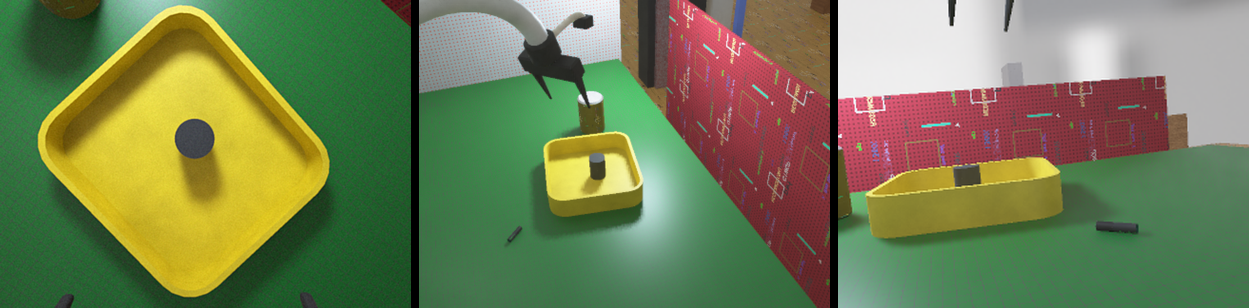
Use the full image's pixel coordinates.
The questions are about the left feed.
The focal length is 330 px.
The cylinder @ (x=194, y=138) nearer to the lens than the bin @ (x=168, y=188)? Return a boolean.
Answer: True
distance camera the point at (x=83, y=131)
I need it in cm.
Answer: About 38.9 centimeters from the camera.
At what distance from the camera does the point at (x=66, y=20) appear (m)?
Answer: I'd say 0.386 meters.
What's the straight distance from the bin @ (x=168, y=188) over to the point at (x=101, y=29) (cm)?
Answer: roughly 20.3 centimeters
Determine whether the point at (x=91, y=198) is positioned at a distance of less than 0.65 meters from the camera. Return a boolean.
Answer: True
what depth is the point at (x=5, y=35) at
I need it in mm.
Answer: I'd estimate 382 millimeters.
